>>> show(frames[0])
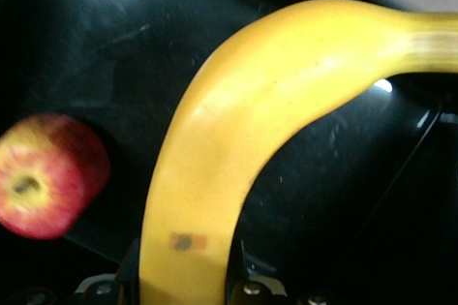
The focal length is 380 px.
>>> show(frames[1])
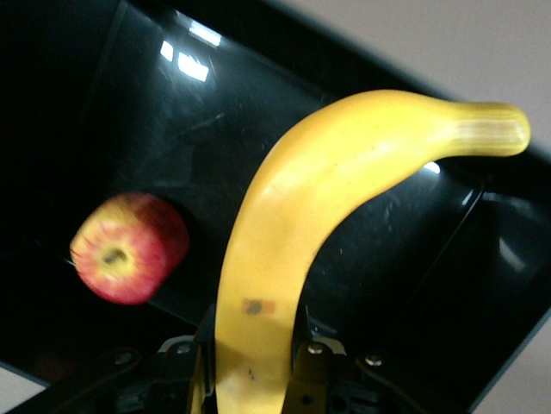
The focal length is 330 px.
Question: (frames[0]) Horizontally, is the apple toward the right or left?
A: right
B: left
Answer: B

